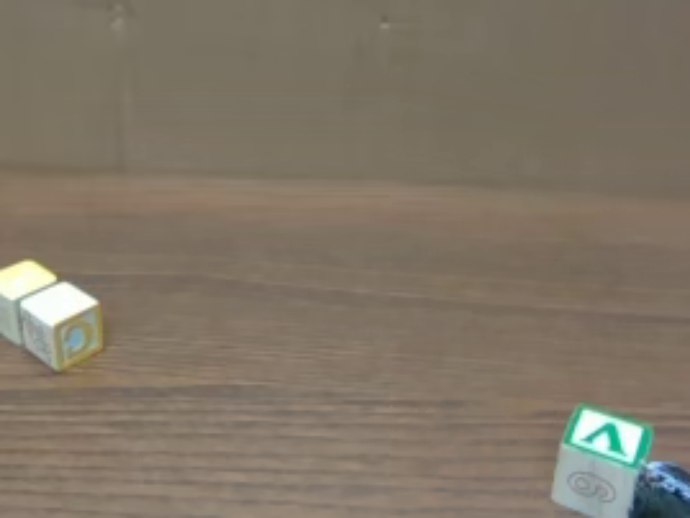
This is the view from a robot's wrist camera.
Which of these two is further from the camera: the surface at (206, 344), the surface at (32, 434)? the surface at (206, 344)
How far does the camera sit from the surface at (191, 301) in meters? ~0.478 meters
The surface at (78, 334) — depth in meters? ~0.413 meters
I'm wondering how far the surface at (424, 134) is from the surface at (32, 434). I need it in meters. ~0.360 meters
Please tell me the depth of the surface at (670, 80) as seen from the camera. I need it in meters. ~0.597 meters
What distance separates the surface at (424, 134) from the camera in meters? ~0.617 meters
